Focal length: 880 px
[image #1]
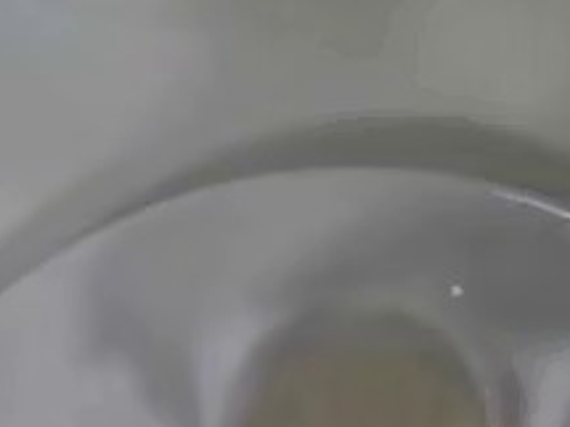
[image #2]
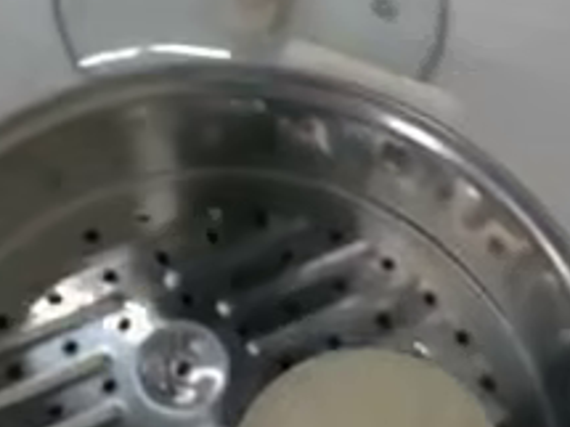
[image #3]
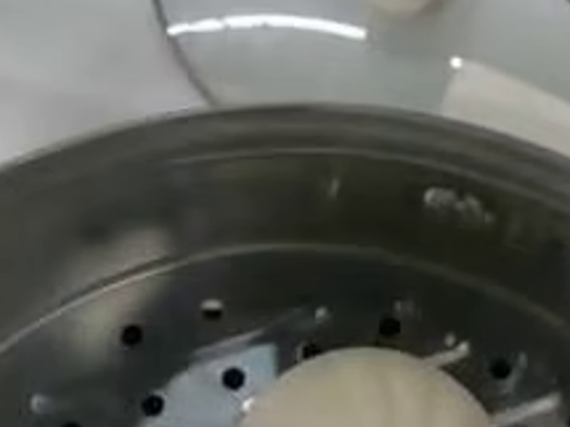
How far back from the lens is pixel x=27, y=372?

25.6 cm

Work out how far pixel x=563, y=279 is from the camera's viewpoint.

23.7 cm

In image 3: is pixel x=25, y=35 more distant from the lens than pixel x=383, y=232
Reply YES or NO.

YES

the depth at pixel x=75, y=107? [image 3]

47.2 cm

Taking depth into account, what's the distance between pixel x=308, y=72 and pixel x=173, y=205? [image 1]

6.4 cm

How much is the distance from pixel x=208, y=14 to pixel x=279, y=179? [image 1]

6.6 cm

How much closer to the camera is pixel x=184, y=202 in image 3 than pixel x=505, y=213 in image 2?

10.2 cm

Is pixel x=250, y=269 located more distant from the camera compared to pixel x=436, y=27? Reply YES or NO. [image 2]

NO

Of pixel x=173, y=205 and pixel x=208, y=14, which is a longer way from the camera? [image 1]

Pixel x=208, y=14

